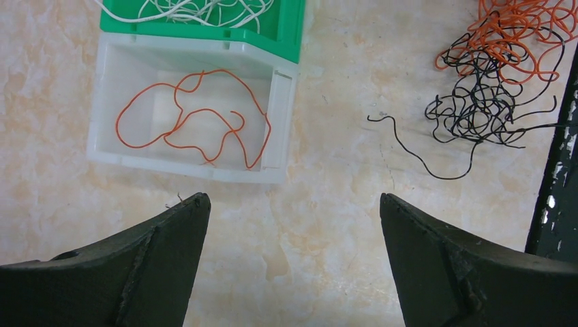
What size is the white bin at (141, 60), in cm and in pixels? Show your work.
True size ≈ 18.6 cm
Edge pixels: (93, 95), (290, 118)
Apparent size = √((290 - 93)² + (118 - 95)²) = 198 px
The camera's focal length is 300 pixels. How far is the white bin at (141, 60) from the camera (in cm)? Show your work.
Depth = focal length · true size / apparent size = 300 · 18.6 / 198 = 28.2 cm
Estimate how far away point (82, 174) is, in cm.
36.1
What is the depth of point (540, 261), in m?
0.07
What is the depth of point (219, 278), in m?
0.34
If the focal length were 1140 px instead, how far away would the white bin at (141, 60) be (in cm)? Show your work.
Depth = focal length · true size / apparent size = 1140 · 18.6 / 198 = 107.1 cm
